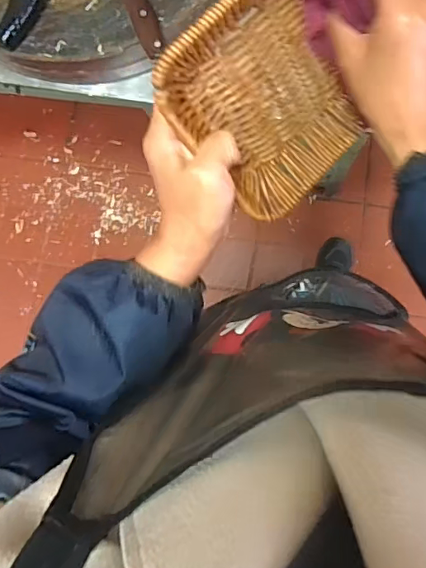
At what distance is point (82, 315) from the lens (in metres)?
0.336

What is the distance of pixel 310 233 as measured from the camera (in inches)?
54.03

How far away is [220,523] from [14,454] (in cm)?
17.2

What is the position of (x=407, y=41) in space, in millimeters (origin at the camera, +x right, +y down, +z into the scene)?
(118, -148, 263)

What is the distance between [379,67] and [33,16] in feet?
1.587

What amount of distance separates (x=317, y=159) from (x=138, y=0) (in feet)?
1.162

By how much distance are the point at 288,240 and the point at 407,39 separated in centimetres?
112.5

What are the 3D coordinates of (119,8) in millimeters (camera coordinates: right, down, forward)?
(-113, -343, 581)

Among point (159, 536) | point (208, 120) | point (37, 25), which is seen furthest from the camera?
point (37, 25)

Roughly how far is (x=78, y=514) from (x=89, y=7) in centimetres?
56.9

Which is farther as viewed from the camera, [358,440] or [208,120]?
[208,120]

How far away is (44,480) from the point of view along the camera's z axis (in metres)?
0.260

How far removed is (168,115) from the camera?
0.281 metres

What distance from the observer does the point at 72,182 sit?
150.5 centimetres

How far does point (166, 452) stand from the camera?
0.870 ft

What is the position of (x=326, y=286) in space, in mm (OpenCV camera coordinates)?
(119, -1, 487)

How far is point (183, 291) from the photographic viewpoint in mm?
344

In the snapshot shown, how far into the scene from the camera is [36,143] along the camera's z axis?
152.0 cm

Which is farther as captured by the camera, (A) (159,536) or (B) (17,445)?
(B) (17,445)

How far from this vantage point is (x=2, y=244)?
5.014 feet

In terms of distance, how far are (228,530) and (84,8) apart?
2.008ft

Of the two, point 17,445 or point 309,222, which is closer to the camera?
point 17,445

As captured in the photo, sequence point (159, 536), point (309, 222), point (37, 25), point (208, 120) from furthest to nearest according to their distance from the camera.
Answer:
point (309, 222) → point (37, 25) → point (208, 120) → point (159, 536)
